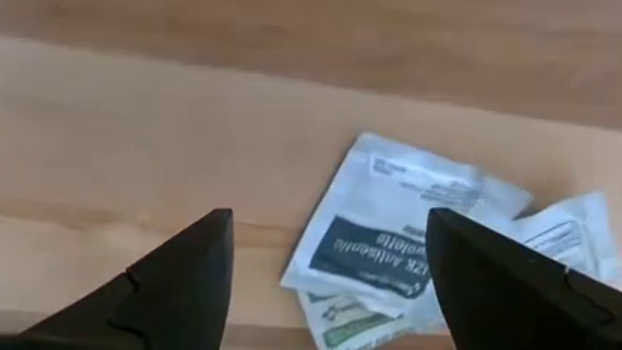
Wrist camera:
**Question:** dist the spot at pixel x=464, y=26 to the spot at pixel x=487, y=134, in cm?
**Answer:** 3.2 centimetres

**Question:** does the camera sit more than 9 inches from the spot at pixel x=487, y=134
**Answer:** no

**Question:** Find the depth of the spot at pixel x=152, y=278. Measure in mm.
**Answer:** 72 millimetres

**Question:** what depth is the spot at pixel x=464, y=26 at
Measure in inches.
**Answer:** 4.3 inches

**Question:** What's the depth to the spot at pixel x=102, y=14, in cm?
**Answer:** 9.8 centimetres

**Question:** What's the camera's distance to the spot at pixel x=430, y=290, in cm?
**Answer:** 16.0 centimetres

